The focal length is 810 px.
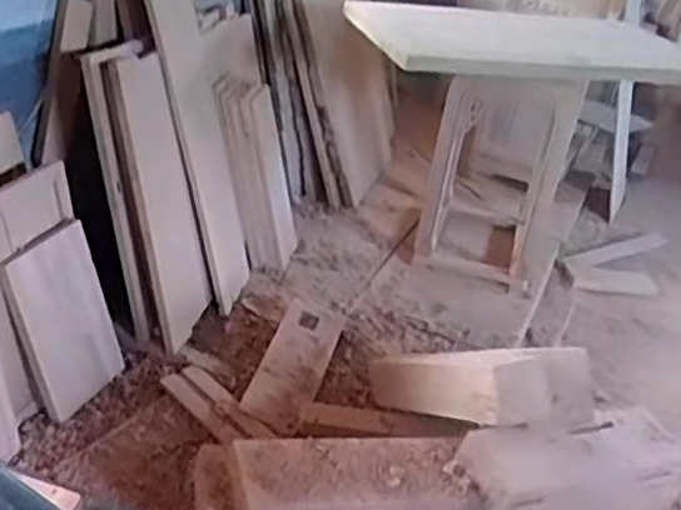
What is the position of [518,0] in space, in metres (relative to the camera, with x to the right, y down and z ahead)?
(0.500, -0.715, 2.294)

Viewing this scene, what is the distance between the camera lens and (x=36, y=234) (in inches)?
63.73

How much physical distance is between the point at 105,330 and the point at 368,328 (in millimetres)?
669

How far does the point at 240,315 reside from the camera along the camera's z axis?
2.046m

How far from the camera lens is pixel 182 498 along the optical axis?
1.675 metres

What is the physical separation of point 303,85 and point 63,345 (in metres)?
1.030

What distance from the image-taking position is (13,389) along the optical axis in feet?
5.193

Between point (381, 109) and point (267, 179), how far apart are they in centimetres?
71.0

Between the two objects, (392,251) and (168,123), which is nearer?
(168,123)

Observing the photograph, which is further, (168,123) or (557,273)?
(557,273)

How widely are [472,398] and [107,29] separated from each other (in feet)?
3.620

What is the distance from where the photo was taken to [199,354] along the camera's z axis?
1897 mm

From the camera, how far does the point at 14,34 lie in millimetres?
1570

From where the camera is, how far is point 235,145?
6.603 ft

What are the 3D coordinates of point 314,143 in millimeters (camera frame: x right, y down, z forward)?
(-76, -332, 2393)

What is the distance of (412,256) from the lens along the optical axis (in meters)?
2.338

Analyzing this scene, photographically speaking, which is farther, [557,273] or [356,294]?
[557,273]

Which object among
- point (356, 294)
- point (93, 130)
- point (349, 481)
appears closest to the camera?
point (349, 481)

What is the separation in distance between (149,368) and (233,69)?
30.44 inches

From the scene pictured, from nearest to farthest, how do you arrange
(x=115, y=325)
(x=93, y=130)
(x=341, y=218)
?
(x=93, y=130), (x=115, y=325), (x=341, y=218)

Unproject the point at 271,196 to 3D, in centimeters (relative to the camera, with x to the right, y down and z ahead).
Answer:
(-18.9, -15.8, 219.1)

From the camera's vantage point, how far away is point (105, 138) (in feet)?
5.399

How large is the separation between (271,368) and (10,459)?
587 millimetres
